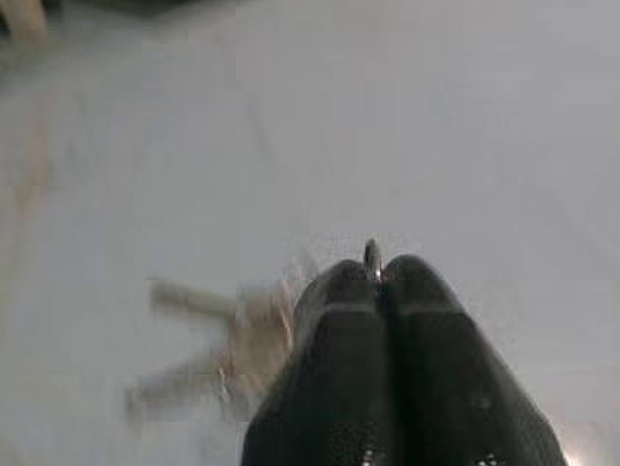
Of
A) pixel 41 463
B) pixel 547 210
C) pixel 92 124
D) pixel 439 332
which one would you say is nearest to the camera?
pixel 439 332

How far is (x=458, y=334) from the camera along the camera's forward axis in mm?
70

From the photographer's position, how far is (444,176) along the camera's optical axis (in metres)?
0.276

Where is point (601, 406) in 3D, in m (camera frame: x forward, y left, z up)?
(0.171, -0.086, -0.051)

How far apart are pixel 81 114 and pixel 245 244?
0.159 metres

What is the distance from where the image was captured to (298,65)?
38.8cm

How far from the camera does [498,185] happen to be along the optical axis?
10.59 inches

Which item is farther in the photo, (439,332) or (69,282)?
(69,282)

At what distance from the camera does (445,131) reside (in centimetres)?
31.2

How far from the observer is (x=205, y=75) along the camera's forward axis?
37.9cm

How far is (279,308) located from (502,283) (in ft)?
0.268

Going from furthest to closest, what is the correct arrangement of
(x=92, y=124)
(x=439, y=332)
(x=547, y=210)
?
(x=92, y=124) > (x=547, y=210) > (x=439, y=332)

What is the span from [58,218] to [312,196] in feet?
0.361

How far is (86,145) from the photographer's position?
1.023 ft

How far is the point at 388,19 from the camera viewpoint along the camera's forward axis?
455 millimetres

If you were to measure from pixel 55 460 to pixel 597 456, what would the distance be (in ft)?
0.492

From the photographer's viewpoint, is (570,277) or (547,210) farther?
(547,210)

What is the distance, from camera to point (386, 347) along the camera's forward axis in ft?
0.232

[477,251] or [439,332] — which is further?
[477,251]

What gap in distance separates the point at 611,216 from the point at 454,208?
6.6 centimetres

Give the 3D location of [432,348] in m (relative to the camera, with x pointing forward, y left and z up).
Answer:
(0.068, -0.014, -0.013)

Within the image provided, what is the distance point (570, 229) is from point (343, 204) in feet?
0.310

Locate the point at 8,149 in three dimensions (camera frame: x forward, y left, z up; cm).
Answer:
(31.0, 15.4, 4.2)
